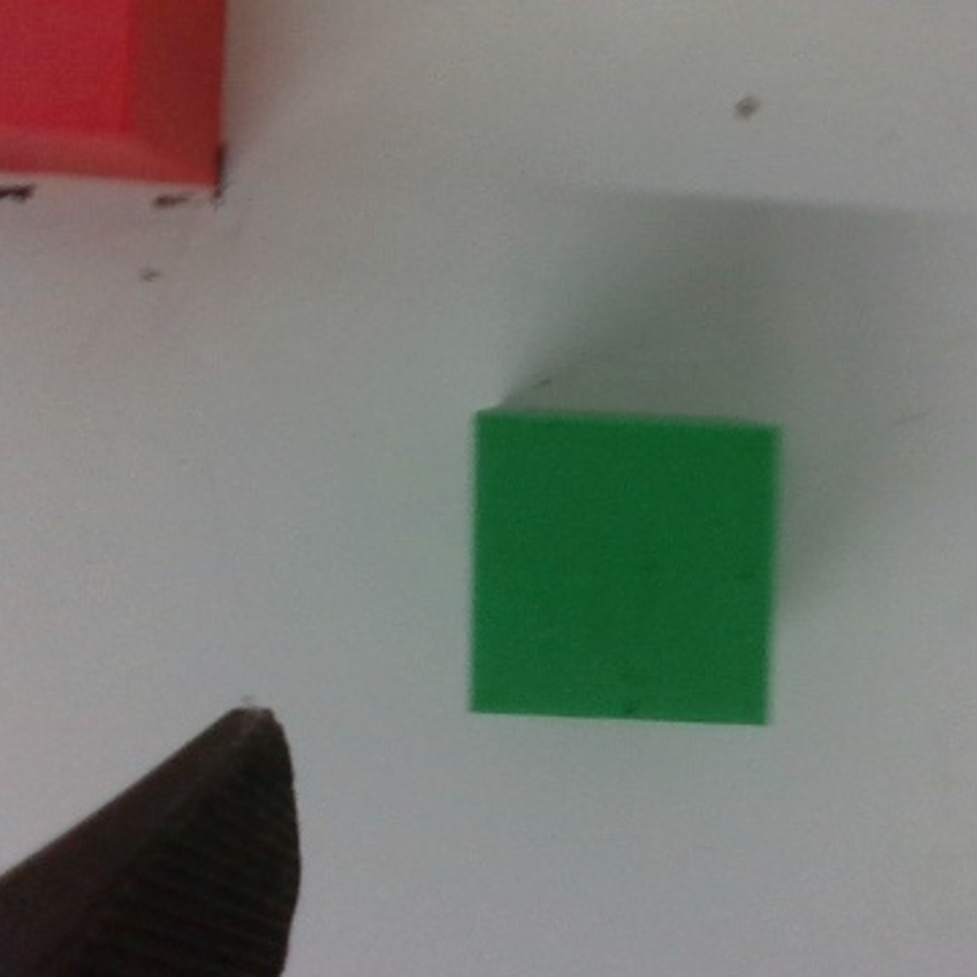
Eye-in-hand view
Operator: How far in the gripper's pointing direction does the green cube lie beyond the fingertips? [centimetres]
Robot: 7.5 centimeters.
